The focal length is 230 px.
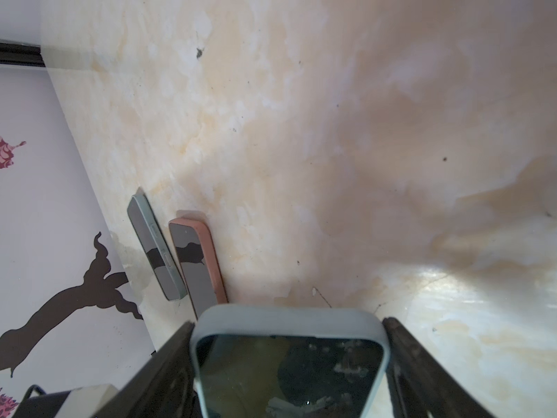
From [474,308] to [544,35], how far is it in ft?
0.311

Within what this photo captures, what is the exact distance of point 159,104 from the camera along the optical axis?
231 millimetres

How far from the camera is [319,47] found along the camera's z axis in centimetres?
11.0

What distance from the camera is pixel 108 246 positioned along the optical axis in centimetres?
62.4

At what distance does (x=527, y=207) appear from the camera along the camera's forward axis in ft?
0.253

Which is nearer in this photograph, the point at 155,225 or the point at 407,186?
the point at 407,186

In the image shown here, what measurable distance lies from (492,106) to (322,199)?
8.2cm

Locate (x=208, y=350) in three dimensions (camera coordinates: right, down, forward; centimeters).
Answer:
(-2.5, 4.7, 8.8)

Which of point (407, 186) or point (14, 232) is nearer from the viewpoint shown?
point (407, 186)

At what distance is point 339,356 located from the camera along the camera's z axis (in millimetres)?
85

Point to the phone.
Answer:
(291, 373)

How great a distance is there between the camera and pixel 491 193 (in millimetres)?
83

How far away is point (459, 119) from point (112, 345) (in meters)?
0.789

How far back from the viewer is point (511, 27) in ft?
0.221

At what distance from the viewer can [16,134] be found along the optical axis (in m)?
0.535

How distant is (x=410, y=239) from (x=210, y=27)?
0.174m

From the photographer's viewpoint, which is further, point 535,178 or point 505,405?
point 505,405

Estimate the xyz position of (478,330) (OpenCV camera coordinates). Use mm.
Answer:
(87, 49, 100)
